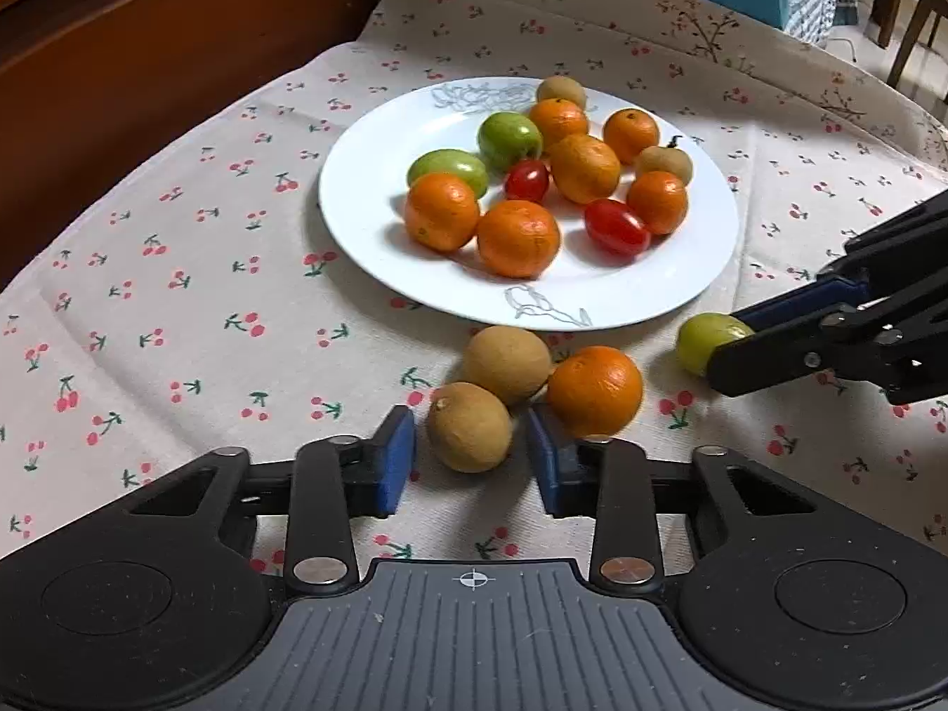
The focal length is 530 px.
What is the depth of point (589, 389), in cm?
15.4
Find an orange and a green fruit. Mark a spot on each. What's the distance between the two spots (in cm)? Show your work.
Orange: at (595, 389), depth ≈ 15.3 cm
Green fruit: at (701, 339), depth ≈ 17.2 cm
Gap across the image ≈ 4.5 cm
Depth gap = 17.2 - 15.3 = 1.9 cm
Straight-line distance = √(gap across the image² + depth gap²) = √(4.5² + 1.9²) = 4.9 cm
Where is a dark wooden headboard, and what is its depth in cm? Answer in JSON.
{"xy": [122, 38], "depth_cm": 24.0}
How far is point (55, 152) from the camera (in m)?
0.24
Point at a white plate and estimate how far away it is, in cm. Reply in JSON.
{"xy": [369, 172], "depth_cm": 25.0}
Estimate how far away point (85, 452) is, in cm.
15.1
